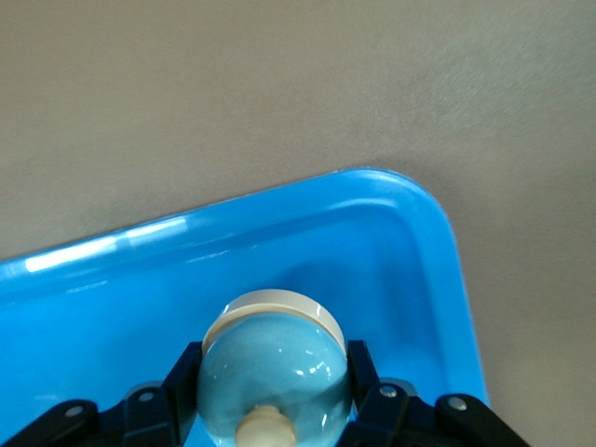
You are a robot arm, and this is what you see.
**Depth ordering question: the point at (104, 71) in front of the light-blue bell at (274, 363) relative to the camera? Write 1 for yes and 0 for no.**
0

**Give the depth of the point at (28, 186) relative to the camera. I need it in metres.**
The camera is 0.182 metres from the point at (28, 186).

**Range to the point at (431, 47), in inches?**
About 6.2 inches.

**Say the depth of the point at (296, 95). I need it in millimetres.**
Approximately 165 millimetres.

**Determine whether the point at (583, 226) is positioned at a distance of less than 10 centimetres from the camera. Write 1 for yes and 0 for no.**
0

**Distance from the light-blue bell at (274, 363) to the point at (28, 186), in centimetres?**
Best guess: 15.9 centimetres.

